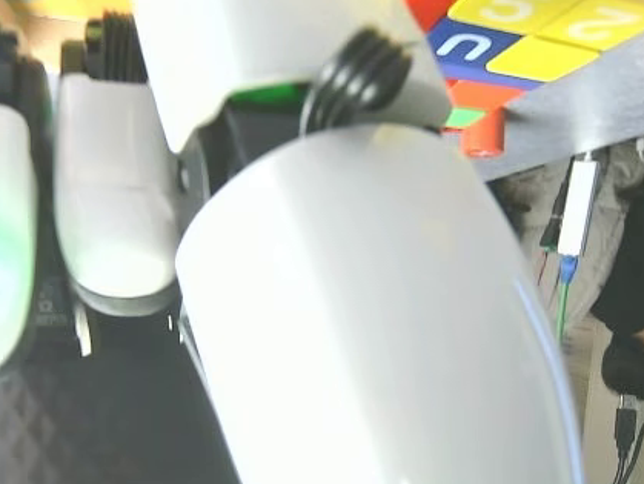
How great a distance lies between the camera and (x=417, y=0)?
0.156 m

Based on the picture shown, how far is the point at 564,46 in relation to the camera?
0.174m

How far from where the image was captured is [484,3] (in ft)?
0.499

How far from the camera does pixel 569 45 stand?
17.2 cm

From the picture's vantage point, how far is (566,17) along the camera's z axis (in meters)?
0.155

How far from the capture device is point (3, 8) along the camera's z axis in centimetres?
23.3
